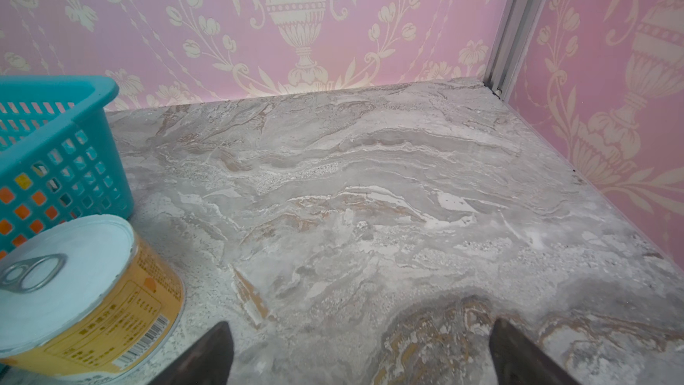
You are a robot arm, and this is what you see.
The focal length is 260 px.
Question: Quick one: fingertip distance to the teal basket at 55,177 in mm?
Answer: 214 millimetres

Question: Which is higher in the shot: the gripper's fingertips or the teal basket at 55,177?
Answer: the teal basket at 55,177

